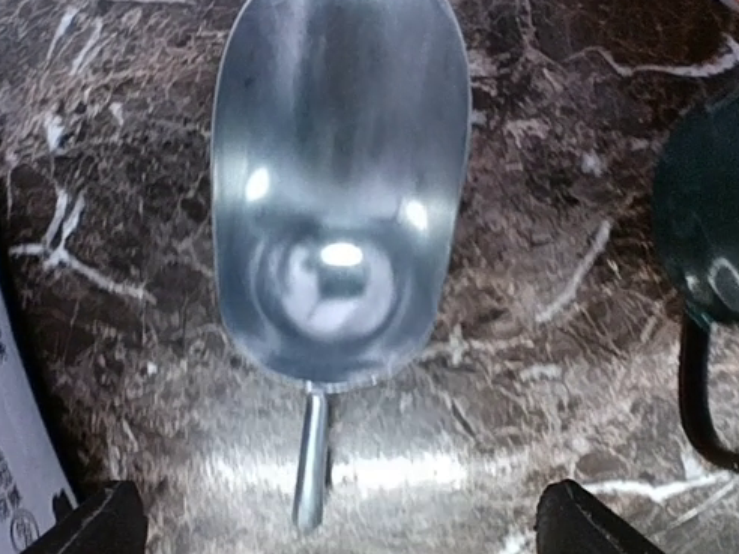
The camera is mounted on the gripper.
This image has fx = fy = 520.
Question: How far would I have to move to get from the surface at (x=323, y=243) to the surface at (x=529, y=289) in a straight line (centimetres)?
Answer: about 7.6 cm

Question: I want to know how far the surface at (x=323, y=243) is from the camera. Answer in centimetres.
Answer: about 12.8 cm

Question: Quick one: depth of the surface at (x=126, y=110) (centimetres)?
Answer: about 16.5 cm

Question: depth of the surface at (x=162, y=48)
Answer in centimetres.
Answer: about 16.0 cm

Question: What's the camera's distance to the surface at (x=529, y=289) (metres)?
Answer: about 0.166 m

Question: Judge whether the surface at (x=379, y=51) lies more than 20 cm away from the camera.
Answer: no

